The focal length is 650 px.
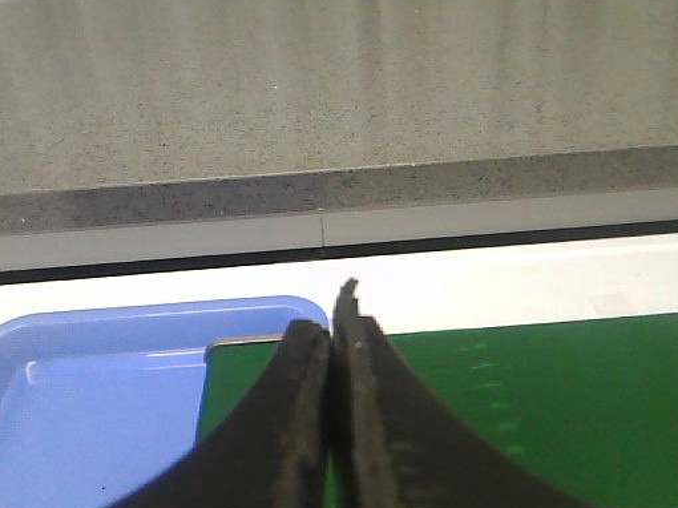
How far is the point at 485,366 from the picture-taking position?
0.401 metres

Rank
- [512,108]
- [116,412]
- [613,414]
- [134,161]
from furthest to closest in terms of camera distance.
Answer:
[512,108] → [134,161] → [116,412] → [613,414]

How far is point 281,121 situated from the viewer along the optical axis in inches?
25.00

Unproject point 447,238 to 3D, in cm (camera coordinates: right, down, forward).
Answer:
(10.1, -1.4, 61.1)

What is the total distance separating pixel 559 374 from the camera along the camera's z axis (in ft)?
1.291

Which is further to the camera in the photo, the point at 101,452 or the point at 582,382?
the point at 101,452

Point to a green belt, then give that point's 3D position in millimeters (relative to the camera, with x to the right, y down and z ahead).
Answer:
[569, 414], at (127, 88, 371)

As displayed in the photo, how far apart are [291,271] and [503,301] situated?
18.7 cm

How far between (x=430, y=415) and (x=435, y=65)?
702mm

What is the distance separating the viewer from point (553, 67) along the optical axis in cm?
71.1

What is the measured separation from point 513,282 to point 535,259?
4.0 cm

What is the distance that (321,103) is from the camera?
666 millimetres

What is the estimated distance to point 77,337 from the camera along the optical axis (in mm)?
511

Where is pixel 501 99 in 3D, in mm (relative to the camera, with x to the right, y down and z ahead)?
(164, -156, 652)

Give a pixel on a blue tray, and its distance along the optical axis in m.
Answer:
[65,414], 0.475 m

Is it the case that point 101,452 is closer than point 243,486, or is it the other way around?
point 243,486

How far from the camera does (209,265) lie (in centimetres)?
61.4

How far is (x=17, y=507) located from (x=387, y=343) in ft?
1.320

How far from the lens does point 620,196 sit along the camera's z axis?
58.7 cm
